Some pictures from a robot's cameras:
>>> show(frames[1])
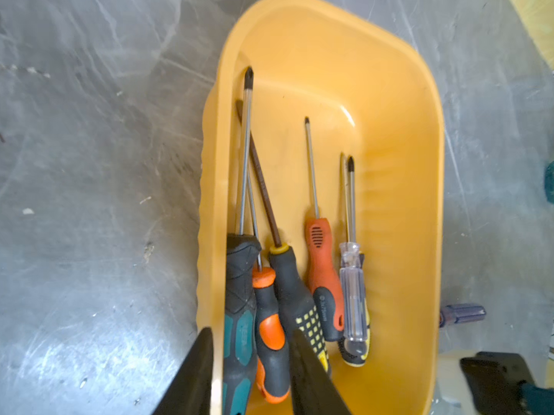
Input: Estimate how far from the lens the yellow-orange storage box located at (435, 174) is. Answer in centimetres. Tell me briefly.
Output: Depth: 19.7 centimeters.
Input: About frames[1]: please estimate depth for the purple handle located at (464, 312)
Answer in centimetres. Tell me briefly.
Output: The camera is 32.0 centimeters from the purple handle located at (464, 312).
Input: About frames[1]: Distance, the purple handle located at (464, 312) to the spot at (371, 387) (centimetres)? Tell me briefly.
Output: Somewhere around 17.6 centimeters.
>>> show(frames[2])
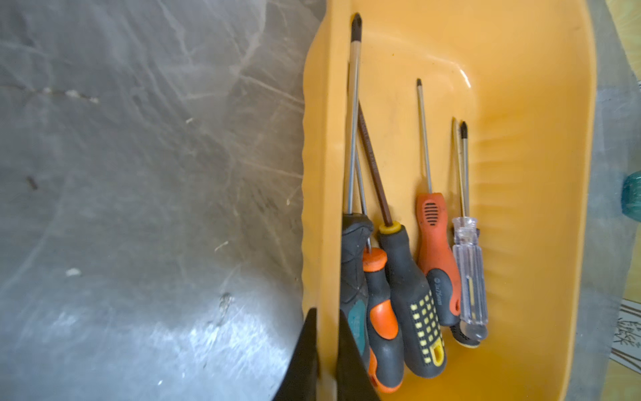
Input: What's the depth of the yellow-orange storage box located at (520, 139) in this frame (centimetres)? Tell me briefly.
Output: Maybe 15.3 centimeters.
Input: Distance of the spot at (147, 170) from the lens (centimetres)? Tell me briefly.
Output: Approximately 9.8 centimeters.
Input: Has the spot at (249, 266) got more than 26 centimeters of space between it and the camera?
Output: no
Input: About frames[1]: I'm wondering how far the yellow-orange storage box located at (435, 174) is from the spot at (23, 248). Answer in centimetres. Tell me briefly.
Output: Around 25.3 centimeters, point to point.
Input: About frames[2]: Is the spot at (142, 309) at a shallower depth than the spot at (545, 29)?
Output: yes
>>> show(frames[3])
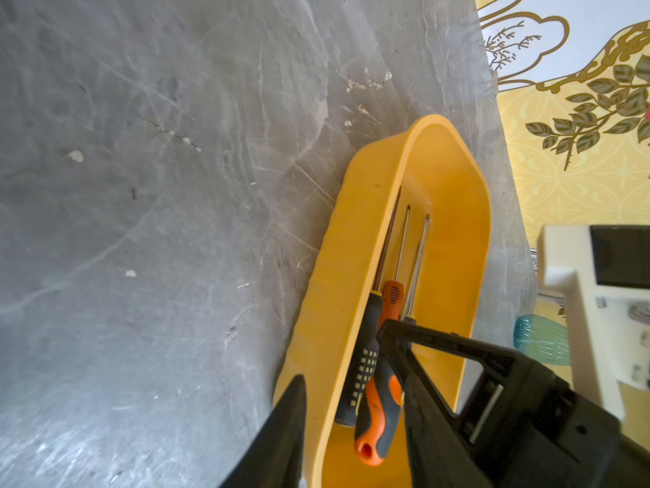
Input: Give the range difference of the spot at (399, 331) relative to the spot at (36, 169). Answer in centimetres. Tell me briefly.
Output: My estimate is 6.5 centimeters.
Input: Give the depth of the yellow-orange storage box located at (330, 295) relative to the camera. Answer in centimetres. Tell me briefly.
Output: The depth is 16.9 centimeters.
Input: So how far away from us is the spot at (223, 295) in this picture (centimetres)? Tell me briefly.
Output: Its depth is about 16.5 centimeters.
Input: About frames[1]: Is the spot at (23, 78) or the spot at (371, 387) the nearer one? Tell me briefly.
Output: It looks like the spot at (23, 78) is nearer.
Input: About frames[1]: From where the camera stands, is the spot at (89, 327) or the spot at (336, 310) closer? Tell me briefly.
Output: The nearer one is the spot at (89, 327).
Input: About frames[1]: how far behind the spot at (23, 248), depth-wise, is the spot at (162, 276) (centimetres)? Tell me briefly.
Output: 3.8 centimeters farther.
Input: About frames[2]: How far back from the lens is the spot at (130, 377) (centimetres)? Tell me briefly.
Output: 10.0 centimeters.
